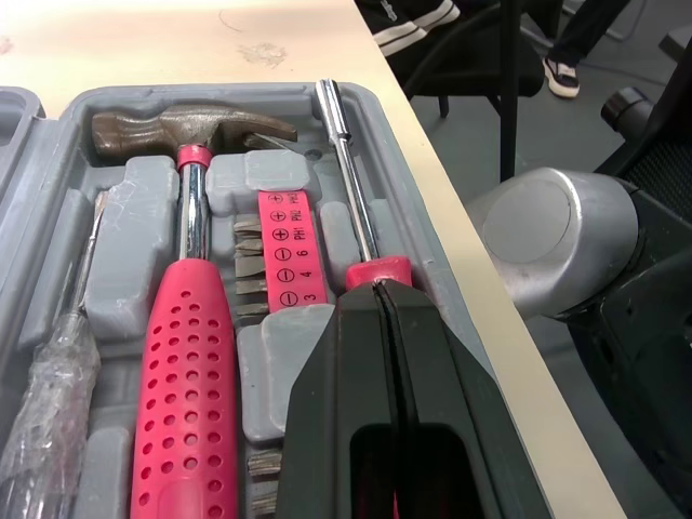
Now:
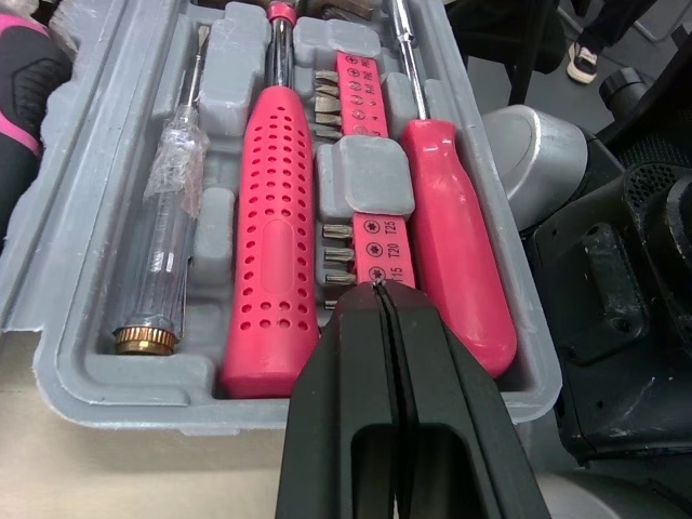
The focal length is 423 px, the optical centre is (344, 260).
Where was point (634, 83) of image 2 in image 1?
[636, 102]
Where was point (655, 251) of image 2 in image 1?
out of view
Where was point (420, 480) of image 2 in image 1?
on the gripper
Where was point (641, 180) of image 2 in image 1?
out of view
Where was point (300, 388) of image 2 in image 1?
on the gripper
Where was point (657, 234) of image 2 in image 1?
out of view
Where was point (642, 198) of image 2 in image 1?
out of view
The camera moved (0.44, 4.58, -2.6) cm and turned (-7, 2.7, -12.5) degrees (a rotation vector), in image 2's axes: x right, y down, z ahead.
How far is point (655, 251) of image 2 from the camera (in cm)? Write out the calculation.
In image 1: out of view, so can't triangulate
Depth by eye ≈ 17.8 cm
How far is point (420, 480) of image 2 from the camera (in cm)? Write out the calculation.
In image 1: it moves with the camera, so can't triangulate
Depth by eye ≈ 6.1 cm
